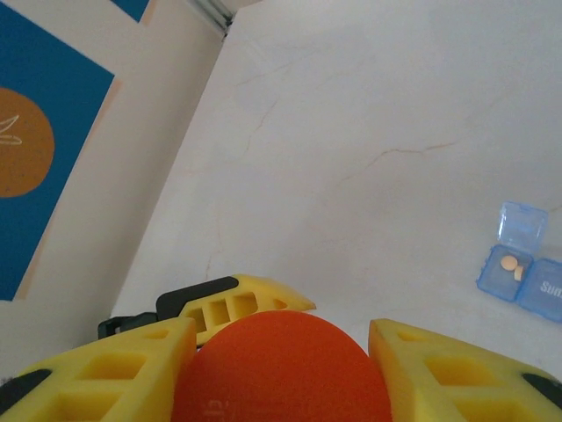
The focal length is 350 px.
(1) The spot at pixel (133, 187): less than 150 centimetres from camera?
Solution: Yes.
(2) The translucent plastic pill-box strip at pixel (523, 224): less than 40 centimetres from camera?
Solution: Yes.
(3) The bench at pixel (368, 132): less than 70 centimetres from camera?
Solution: Yes.
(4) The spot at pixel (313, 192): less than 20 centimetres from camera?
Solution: No.
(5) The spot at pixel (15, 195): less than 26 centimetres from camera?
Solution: No.
